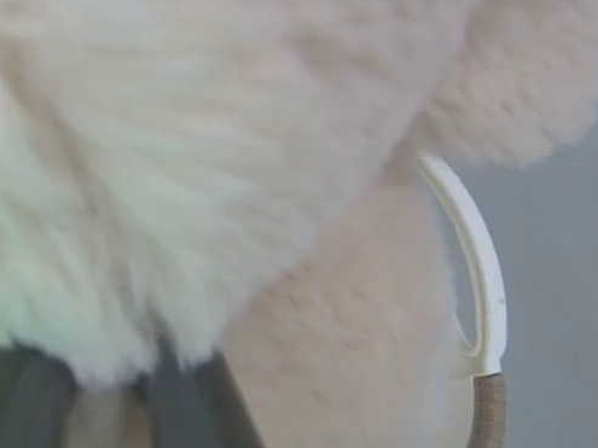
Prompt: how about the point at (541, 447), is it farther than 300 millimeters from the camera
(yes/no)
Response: Yes.

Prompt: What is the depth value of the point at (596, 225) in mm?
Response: 506 millimeters.

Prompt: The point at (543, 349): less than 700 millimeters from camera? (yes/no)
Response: Yes.

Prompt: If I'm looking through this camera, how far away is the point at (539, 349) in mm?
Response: 471 millimeters.

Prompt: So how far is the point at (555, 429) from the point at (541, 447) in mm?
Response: 16 millimeters.

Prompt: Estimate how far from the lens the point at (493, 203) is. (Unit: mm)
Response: 492 millimeters.

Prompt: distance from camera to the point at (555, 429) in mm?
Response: 459 millimeters.

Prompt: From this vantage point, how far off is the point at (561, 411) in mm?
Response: 463 millimeters.

